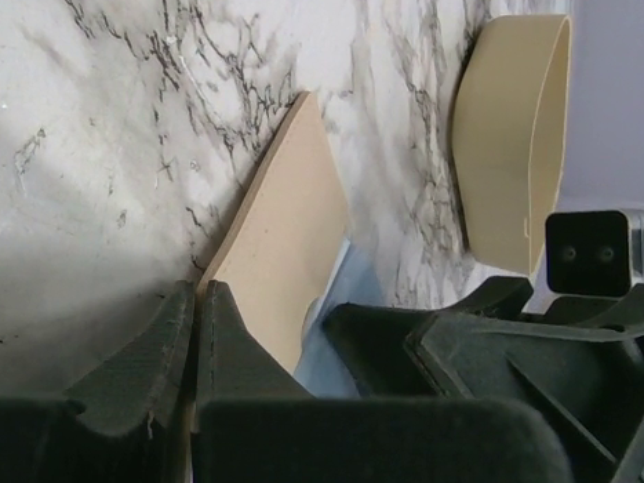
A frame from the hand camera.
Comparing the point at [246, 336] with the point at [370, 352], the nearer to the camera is the point at [246, 336].
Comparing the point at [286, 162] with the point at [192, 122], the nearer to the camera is the point at [192, 122].
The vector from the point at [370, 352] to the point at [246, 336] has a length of 5.2 inches.
